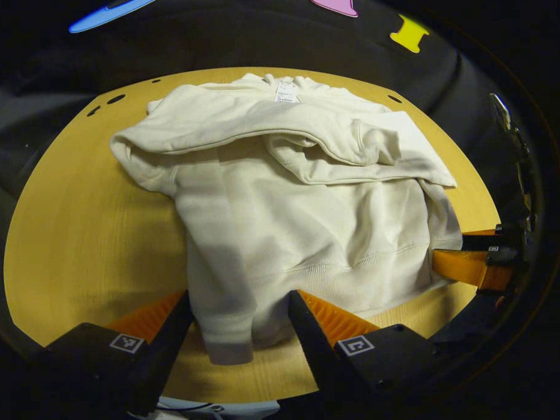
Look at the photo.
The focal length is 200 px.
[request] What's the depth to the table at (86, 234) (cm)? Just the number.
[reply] 13.3
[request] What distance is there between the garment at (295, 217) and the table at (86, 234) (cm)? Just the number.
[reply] 22.4
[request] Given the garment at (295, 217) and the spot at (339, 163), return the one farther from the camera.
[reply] spot at (339, 163)
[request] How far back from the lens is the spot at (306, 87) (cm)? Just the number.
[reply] 33.4
